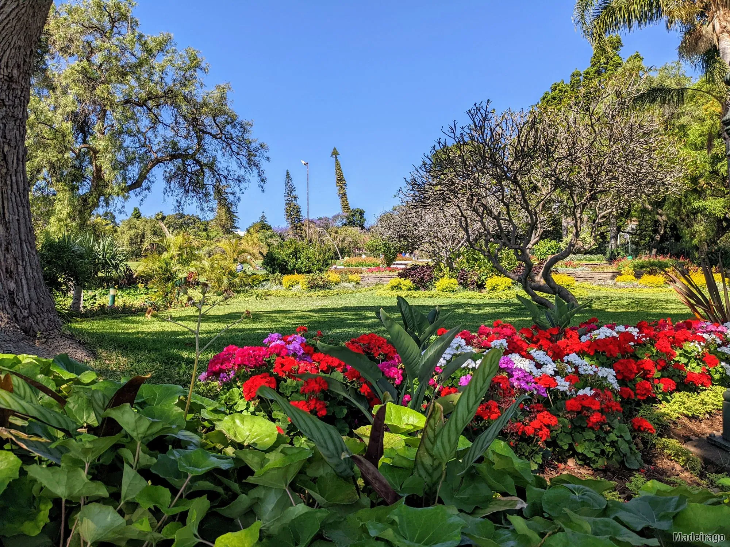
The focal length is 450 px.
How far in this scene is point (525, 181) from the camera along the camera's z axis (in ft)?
29.2

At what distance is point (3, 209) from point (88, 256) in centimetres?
675

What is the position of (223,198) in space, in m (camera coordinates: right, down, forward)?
(-4.42, -2.35, 14.09)

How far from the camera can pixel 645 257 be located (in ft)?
74.2

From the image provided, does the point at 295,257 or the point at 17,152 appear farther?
the point at 295,257

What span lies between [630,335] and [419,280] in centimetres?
1382

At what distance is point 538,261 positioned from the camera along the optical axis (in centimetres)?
2044

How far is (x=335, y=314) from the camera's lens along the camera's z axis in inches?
398

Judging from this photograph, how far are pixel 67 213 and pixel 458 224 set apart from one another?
1234 cm

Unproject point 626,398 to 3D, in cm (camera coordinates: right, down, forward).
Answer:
(178, 85, 307)

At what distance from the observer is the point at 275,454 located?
0.71 m

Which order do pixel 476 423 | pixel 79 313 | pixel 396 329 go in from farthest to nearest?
1. pixel 79 313
2. pixel 476 423
3. pixel 396 329

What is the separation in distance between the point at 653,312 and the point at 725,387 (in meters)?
6.03

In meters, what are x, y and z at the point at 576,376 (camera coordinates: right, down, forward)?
(1.46, 0.71, 3.09)

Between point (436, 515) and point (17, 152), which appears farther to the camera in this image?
point (17, 152)

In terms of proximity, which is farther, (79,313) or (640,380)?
(79,313)

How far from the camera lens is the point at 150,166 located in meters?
14.0

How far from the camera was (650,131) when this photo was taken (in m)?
7.79

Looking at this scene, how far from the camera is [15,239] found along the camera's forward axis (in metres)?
4.02

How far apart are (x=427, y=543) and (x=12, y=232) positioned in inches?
189

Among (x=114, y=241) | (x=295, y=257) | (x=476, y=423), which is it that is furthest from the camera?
(x=295, y=257)

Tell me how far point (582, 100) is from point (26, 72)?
25.4 ft

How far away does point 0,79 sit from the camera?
374cm
